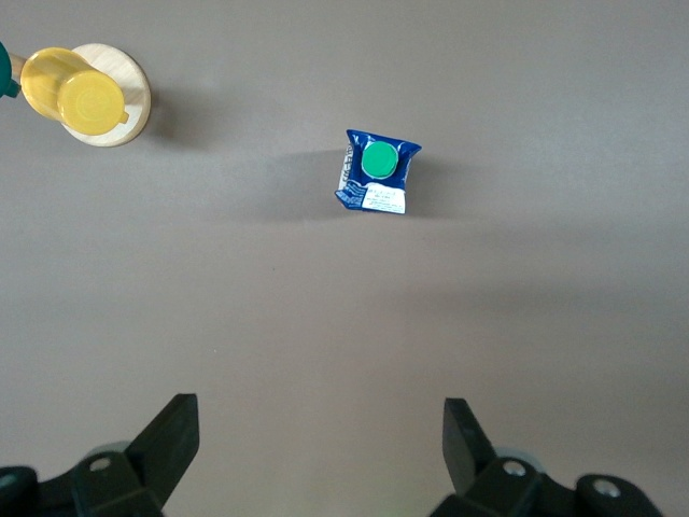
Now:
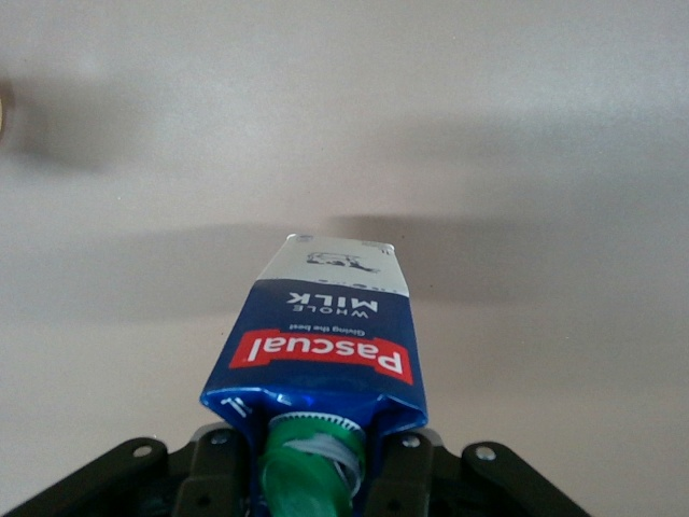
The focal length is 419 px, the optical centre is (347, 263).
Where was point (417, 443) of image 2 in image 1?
on the gripper
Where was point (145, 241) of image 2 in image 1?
[228, 199]
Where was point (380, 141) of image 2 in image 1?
[391, 136]
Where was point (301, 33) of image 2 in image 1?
[344, 66]
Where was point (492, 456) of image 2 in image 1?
on the gripper
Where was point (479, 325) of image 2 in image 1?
[460, 271]
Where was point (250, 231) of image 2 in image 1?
[300, 194]
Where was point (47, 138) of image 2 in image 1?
[174, 127]
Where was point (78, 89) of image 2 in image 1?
[199, 97]
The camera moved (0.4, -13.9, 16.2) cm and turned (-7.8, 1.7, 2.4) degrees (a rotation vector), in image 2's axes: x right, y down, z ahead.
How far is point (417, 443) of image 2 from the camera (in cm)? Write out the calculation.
Same point in image 1: it moves with the camera, so can't triangulate
Estimated depth ≈ 11.6 cm
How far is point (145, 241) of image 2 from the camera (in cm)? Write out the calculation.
Same point in image 1: (228, 199)
Lens distortion: small
Corrected for the turn = (228, 199) rotated by (7.8, -1.7, -2.4) degrees = (207, 144)
Disparity in y = 144 − 241 = -97 px
Pixels from centre = 144 − 263 = -119 px
Depth = (focal length × move down − pixels from centre × move ahead) ÷ disparity = (419 × (-13.9) − (-119) × 16.2) ÷ (-97) = (-5824.1 − (-1927.8)) ÷ (-97) = -3896.3 ÷ (-97) = 40.2 cm
